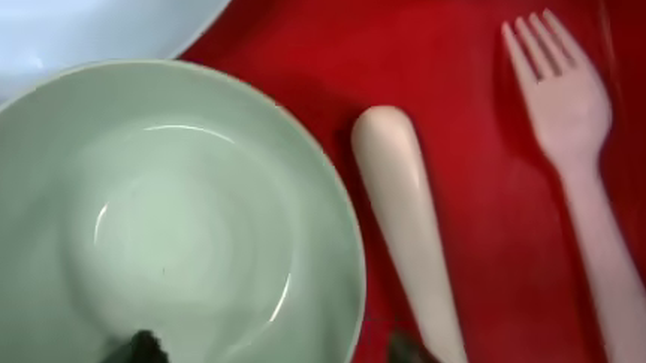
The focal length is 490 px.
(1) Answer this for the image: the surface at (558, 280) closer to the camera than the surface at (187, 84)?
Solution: Nope.
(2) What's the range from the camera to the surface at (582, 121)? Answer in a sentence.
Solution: The distance between the lens and the surface at (582, 121) is 6.7 inches.
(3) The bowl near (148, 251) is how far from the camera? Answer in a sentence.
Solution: The camera sees the bowl near (148, 251) at a depth of 6.7 inches.
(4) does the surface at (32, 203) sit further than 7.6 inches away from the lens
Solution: Nope.
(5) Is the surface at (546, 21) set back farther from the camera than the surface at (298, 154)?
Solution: Yep.
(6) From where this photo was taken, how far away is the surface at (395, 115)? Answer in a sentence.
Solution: The depth of the surface at (395, 115) is 6.7 inches.
